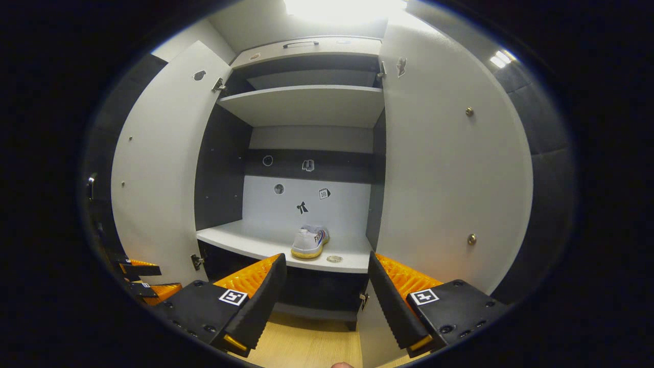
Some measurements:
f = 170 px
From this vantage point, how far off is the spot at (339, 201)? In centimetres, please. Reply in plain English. The depth of the spot at (339, 201) is 57.2 centimetres.
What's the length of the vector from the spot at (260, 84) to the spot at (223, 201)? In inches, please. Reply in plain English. From the spot at (260, 84) to the spot at (223, 201) it is 20.2 inches.
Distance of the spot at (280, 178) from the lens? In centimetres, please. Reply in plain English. The spot at (280, 178) appears at a camera distance of 58.5 centimetres.
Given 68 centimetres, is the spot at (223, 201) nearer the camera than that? yep
